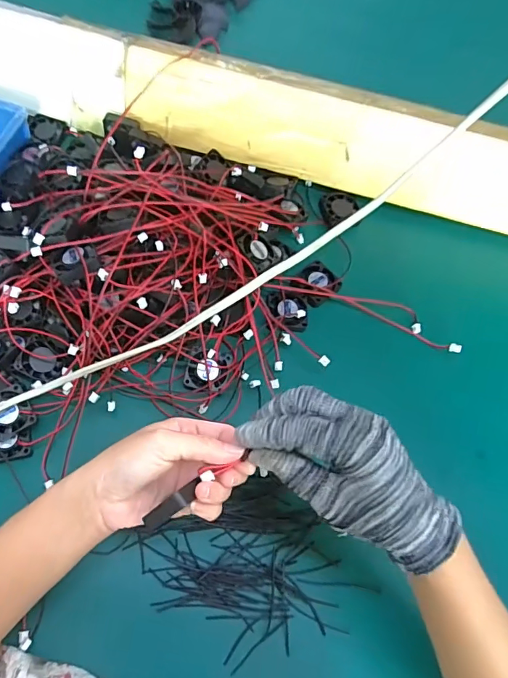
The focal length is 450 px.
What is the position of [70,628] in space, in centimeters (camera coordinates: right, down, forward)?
(-14.7, 23.2, 31.3)

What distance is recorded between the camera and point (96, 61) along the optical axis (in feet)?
1.573

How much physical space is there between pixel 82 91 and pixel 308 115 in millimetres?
249

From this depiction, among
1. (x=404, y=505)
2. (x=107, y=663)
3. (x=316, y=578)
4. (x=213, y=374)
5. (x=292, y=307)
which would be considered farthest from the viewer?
(x=292, y=307)

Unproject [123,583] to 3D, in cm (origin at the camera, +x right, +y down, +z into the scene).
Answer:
(-11.0, 20.4, 33.7)

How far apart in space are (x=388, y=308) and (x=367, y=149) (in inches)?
6.50

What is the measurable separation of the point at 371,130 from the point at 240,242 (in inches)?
6.88

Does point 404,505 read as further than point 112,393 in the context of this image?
No

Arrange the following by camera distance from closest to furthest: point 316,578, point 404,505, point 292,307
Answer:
1. point 404,505
2. point 316,578
3. point 292,307

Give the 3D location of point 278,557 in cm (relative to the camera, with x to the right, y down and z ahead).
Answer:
(1.7, 18.9, 37.0)

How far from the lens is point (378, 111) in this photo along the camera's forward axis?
48.7 centimetres

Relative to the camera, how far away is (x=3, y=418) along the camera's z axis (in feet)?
1.160

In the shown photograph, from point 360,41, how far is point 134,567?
89.8 cm

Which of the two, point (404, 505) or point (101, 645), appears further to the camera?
point (101, 645)

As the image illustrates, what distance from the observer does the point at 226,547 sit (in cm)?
36.4

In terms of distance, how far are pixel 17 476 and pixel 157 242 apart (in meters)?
0.245

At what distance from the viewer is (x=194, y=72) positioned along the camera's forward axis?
480 millimetres

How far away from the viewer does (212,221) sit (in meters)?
0.457

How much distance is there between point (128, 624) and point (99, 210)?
0.363 m

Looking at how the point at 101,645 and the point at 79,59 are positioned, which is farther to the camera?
the point at 79,59

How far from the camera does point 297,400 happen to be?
28.5 cm

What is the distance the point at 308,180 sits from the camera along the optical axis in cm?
54.7

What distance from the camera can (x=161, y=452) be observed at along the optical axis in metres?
0.278
